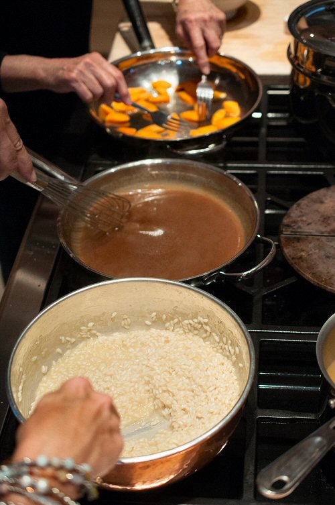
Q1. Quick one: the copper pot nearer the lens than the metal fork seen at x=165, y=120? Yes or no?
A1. Yes

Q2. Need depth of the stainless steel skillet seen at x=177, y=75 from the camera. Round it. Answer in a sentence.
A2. The distance from the camera to the stainless steel skillet seen at x=177, y=75 is 1.5 m.

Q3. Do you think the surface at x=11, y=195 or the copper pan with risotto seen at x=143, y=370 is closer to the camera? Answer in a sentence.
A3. Of the surface at x=11, y=195 and the copper pan with risotto seen at x=143, y=370, the one in front from the camera's view is the copper pan with risotto seen at x=143, y=370.

